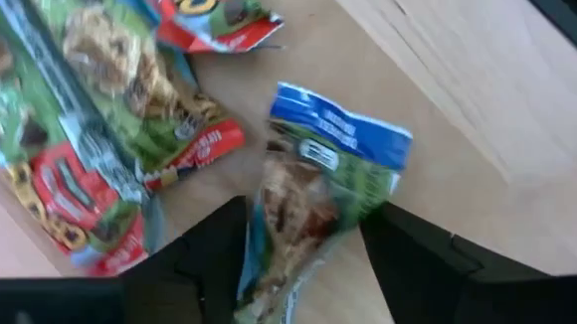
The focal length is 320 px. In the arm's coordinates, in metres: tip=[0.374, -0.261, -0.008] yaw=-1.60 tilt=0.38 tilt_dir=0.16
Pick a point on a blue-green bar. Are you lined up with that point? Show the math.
Blue-green bar: at (321, 195)
Going straight down, the gripper lands at: (302, 204)
Gap right in the image ≈ 0.005 m
Gap up in the image ≈ 0.007 m
Image right, in the arm's axes = (cos(yaw), sin(yaw)) = (cos(-1.60), sin(-1.60)) = (-0.029, -1.000)
Image up, in the arm's axes = (-sin(yaw), cos(yaw)) = (1.000, -0.029)
Move = gap right · image right + gap up · image up = 0.005 · (-0.029, -1.000) + 0.007 · (1.000, -0.029) = (0.007, -0.005) m
Goal = tip + move = (0.374, -0.261) + (0.007, -0.005) = (0.381, -0.266) m
Distance to move = √(0.007² + (-0.005)²) = 0.009 m
Lined up (within 0.02 m)? 0.009 < 0.02, so yes
